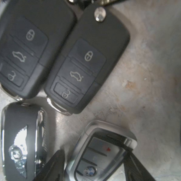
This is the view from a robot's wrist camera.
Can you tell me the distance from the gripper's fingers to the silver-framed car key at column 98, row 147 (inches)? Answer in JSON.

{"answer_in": 0.6}

